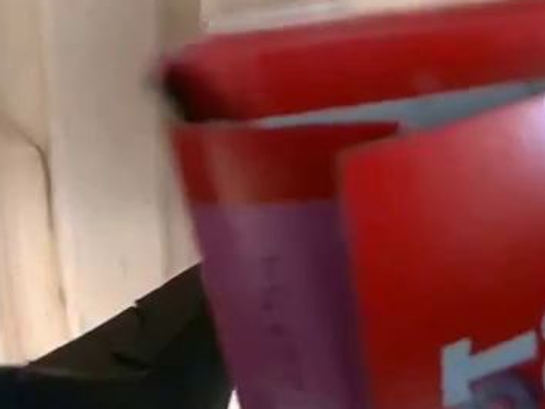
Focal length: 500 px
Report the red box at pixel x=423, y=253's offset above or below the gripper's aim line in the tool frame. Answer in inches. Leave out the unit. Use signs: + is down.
-1.3

